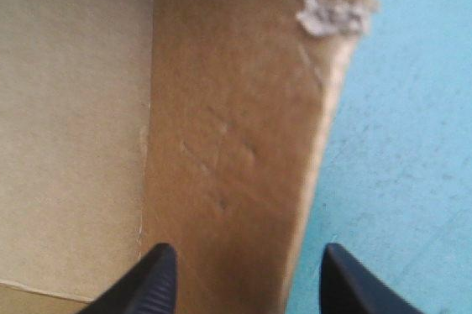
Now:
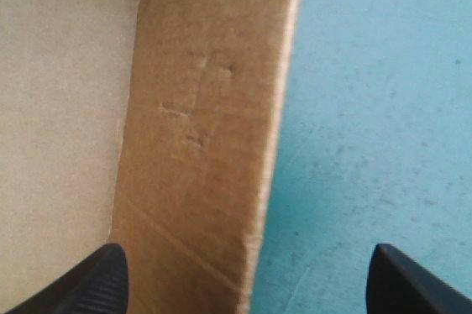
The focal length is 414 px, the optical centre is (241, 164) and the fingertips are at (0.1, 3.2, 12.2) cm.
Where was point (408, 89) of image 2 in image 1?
[430, 72]
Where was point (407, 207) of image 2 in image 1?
[427, 181]
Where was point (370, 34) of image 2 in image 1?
[397, 21]
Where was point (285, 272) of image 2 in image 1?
[314, 240]
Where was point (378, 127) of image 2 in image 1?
[401, 107]
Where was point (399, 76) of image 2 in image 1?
[421, 60]
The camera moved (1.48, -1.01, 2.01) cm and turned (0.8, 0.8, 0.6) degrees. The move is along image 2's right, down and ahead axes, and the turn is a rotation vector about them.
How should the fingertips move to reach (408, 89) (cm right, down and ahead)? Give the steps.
Same point in image 1: (430, 72)
Lens distortion: small, but there's too little parallax to triangulate reliably
Depth ≈ 20.6 cm
Right of the camera = (x - centre x) · depth / focal length = (408 - 241) · 20.6 / 414 = 8.3 cm
Down from the camera = (y - centre y) · depth / focal length = (89 - 164) · 20.6 / 414 = -3.7 cm
Offset = (right, down, depth) - fingertips = (8.3, -3.7, 20.6) - (0.1, 3.2, 12.2) = (8.2, -6.9, 8.4) cm
Between the fingers? no
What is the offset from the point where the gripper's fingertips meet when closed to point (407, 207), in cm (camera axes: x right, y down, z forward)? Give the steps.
Same point in image 1: (427, 181)
Lens distortion: small
Corrected for the turn = (427, 181) rotated by (-0.8, -0.8, -0.6) degrees = (420, 185)
Shift in y = 185 - 207 = -22 px
Pixels from centre = 185 - 164 = 21 px
Depth = (focal length · move down - pixels from centre · move ahead) / shift = (414 · (-1.01) - 21 · 2.01) / (-22) = (-418.14 - 42.21) / (-22) = -460.35 / (-22) = 20.9 cm
Right of the camera = (x - centre x) · depth / focal length = (407 - 241) · 20.9 / 414 = 8.4 cm
Down from the camera = (y - centre y) · depth / focal length = (207 - 164) · 20.9 / 414 = 2.2 cm
Offset = (right, down, depth) - fingertips = (8.4, 2.2, 20.9) - (0.1, 3.2, 12.2) = (8.3, -1.0, 8.7) cm
Between the fingers? no
